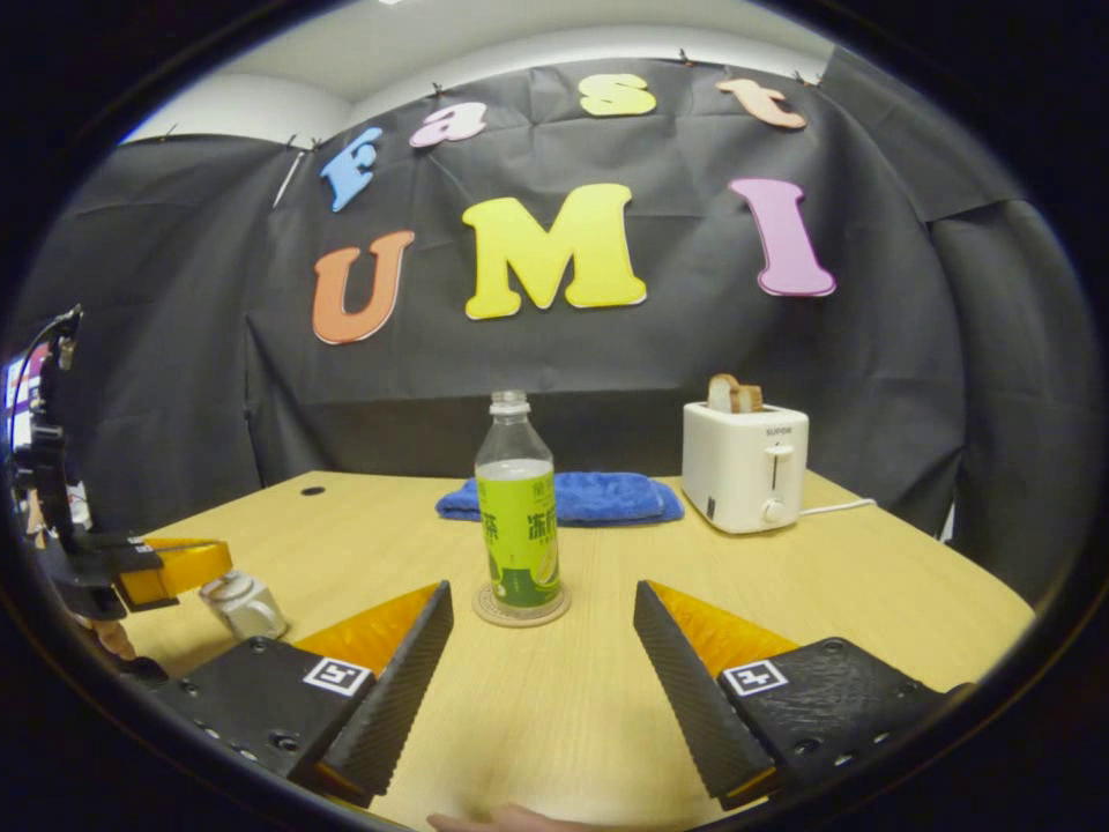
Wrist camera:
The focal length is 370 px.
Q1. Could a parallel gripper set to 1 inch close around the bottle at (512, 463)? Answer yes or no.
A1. no

